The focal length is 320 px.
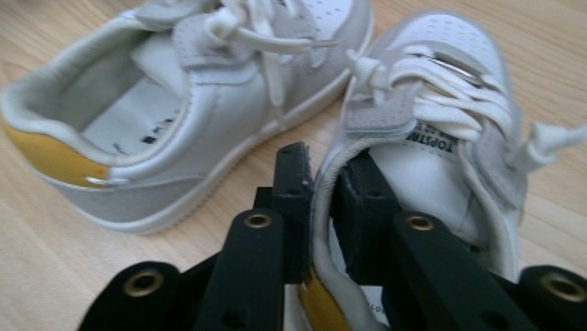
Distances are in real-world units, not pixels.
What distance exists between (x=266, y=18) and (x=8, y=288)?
155 mm

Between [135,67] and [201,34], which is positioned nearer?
[201,34]

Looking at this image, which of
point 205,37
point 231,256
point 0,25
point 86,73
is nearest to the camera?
point 231,256

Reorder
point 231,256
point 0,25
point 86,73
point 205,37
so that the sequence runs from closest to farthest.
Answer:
1. point 231,256
2. point 205,37
3. point 86,73
4. point 0,25

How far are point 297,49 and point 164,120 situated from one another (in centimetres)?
6.7

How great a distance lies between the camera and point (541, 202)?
0.15m

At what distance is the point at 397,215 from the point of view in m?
0.07

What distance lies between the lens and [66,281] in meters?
0.14

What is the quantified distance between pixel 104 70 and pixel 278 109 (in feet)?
0.23

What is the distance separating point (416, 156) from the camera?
93 millimetres

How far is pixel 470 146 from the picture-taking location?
0.09 m

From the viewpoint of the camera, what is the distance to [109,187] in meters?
0.10

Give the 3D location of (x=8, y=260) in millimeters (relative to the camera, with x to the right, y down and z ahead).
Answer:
(-126, 42, 142)

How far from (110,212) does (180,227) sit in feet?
0.12

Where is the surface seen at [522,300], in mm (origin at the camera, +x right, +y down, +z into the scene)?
(40, 24, 57)

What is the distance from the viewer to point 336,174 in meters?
0.09

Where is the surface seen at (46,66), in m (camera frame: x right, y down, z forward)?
(-0.083, -0.033, 0.107)

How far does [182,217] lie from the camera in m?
0.14

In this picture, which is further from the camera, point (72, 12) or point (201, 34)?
point (72, 12)

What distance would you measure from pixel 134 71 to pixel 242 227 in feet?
0.33

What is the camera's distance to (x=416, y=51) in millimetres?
97

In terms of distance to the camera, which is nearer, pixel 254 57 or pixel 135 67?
pixel 254 57
